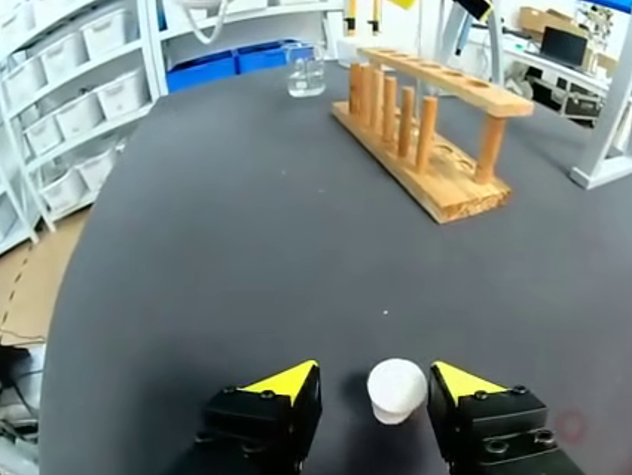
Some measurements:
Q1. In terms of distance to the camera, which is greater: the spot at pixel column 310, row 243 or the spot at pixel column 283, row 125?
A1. the spot at pixel column 283, row 125

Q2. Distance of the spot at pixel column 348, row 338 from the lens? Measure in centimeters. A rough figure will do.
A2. 15 centimeters

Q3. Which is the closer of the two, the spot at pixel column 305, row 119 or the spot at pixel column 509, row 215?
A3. the spot at pixel column 509, row 215

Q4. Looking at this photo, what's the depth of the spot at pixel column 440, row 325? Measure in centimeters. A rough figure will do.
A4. 14 centimeters

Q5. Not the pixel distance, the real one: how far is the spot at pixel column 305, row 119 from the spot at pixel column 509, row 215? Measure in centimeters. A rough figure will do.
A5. 27 centimeters

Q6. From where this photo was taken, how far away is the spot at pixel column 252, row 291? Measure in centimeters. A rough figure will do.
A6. 18 centimeters

